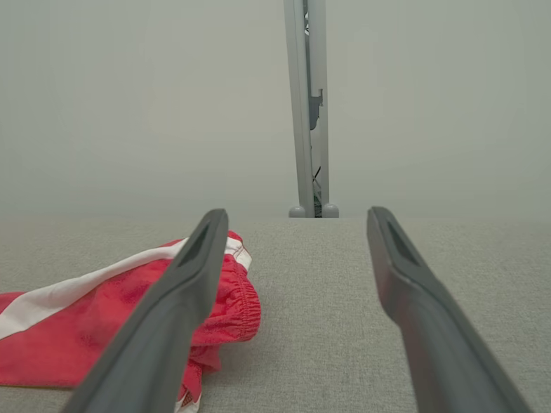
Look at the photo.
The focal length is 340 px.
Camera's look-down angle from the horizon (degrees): 26
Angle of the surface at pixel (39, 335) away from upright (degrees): 71
